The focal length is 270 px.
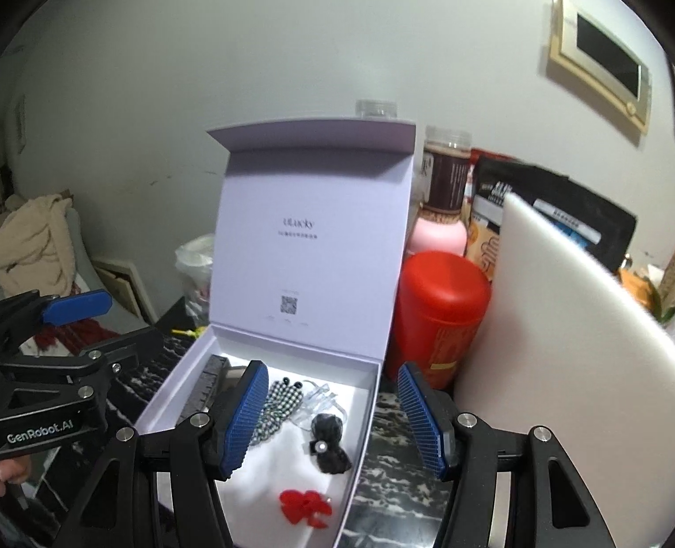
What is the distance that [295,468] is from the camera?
22.1cm

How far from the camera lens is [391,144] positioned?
24.7cm

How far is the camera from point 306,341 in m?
0.292

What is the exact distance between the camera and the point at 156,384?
11.51 inches

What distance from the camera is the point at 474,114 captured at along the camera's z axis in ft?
1.022

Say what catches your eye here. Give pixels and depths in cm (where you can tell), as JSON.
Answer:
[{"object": "pink bottle", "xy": [439, 235], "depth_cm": 30.9}, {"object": "clear clip", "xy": [322, 396]}, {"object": "red bow clip", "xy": [306, 507], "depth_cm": 16.6}, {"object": "black bow clip", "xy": [330, 443], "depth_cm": 21.9}]

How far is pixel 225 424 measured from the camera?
6.8cm

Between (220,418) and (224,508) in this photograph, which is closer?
(220,418)

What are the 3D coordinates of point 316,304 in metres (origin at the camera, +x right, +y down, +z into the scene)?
(-0.022, 0.032, 0.287)

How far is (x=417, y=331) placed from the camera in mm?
253

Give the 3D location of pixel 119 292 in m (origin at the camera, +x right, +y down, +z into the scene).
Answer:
(-0.817, 0.051, 0.777)

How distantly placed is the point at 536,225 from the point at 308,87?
378mm

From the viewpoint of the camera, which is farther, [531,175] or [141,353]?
[531,175]

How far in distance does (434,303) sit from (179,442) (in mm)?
220

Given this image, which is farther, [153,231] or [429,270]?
[153,231]

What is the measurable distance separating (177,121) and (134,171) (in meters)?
0.220

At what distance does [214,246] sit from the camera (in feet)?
1.026

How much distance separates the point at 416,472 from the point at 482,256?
0.840ft
